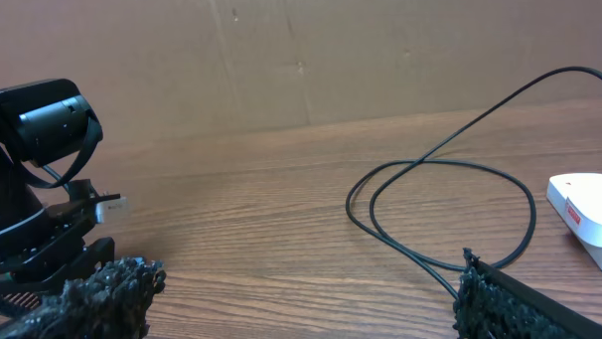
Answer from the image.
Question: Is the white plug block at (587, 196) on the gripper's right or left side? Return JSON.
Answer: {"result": "right"}

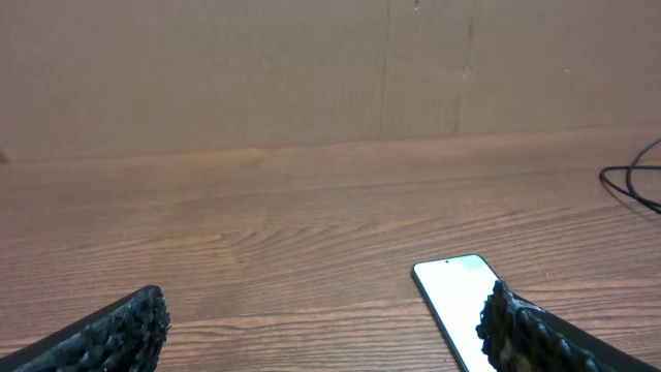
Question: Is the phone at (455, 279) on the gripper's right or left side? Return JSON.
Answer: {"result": "right"}

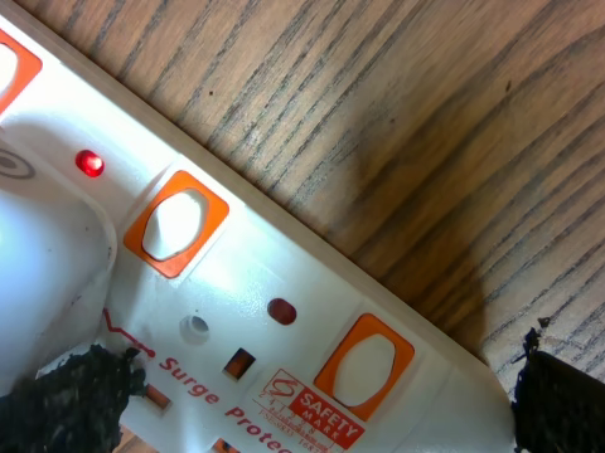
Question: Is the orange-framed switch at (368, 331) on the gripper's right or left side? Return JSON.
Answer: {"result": "right"}

